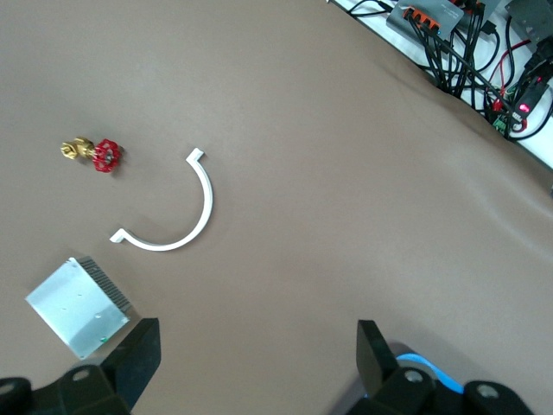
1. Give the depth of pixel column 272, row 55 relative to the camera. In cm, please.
53.0 centimetres or so.
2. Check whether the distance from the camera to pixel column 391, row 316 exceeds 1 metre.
no
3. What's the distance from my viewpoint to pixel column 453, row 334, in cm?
The camera is 55.0 centimetres from pixel column 453, row 334.
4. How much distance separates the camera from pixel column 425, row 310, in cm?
Pixel column 425, row 310 sits about 54.8 centimetres away.
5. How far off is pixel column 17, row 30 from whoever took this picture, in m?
It's 0.525 metres away.
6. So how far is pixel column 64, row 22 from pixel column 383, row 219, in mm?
About 596 millimetres, straight-line.
